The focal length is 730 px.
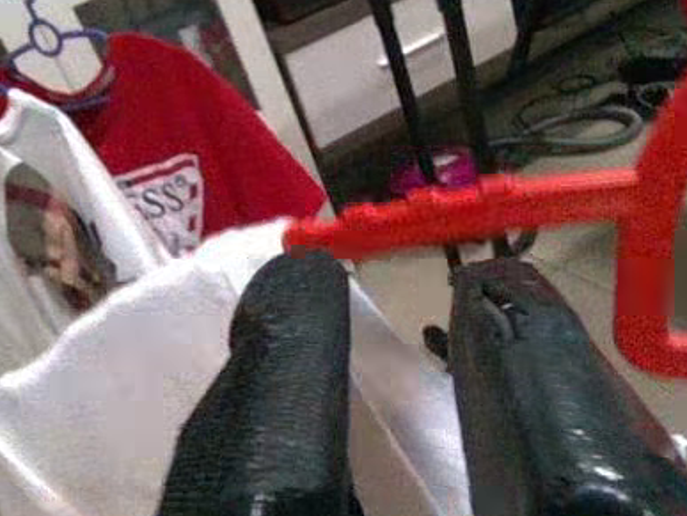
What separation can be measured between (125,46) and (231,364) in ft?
2.38

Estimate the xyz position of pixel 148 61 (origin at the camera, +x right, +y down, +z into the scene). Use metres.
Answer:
(-0.201, -0.202, 0.730)

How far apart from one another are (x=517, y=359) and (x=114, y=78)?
2.458ft

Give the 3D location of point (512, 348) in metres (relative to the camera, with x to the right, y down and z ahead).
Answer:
(0.017, 0.009, 0.074)

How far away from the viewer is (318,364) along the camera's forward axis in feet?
0.24

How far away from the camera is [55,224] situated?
0.69m

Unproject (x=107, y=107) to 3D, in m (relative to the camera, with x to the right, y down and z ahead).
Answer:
(-0.255, -0.162, 0.765)

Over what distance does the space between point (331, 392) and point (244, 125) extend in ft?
2.31

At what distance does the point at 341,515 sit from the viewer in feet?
0.21

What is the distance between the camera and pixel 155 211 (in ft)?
2.65

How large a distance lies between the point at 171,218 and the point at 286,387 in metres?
0.77

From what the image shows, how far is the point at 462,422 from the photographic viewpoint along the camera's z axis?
0.09m

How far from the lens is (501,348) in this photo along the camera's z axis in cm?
7.5

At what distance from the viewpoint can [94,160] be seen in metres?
0.68

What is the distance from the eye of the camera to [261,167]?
0.77 meters

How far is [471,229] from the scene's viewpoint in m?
0.12

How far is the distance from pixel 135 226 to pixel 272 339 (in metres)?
0.66

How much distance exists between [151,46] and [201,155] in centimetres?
12.3
